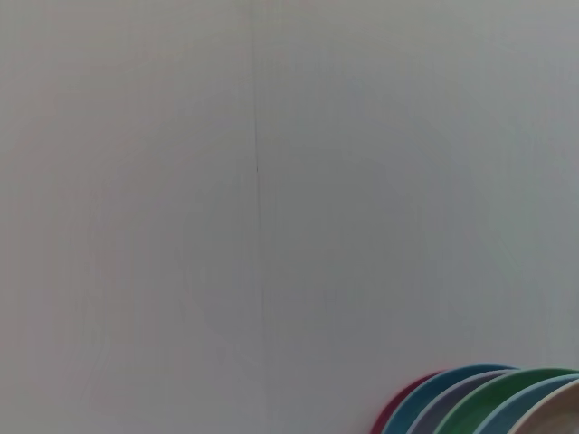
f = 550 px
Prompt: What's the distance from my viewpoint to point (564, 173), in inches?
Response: 17.0 inches, roughly.

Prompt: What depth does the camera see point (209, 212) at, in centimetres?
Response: About 39.1 centimetres from the camera.

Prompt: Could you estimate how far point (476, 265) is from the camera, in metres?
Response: Roughly 0.416 metres from the viewpoint.

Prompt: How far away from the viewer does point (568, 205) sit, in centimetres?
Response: That's 43.0 centimetres.

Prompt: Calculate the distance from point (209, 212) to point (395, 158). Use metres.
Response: About 0.145 metres apart.

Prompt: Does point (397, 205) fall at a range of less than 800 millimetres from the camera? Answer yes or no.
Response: yes

